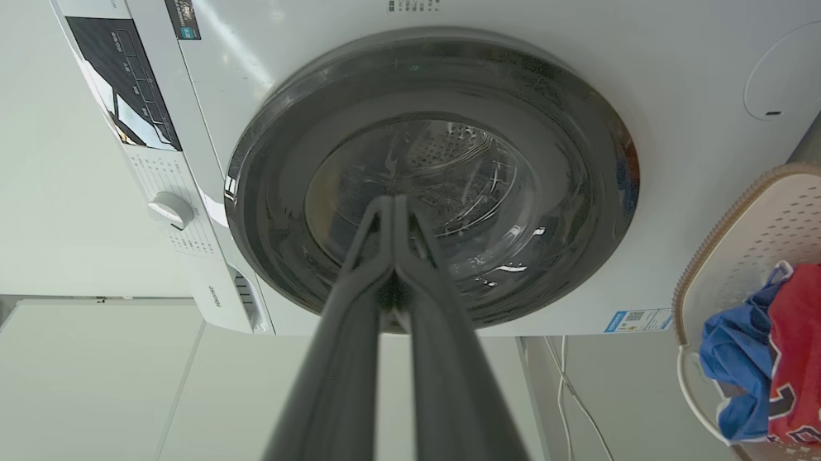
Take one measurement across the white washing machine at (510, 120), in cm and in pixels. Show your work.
True span ~ 80.4 cm
Opposite edges: (106, 120), (811, 120)
Span in the image = 811 - 106 = 705 px
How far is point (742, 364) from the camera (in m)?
0.41
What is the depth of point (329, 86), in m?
0.37
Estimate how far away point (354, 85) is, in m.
0.37
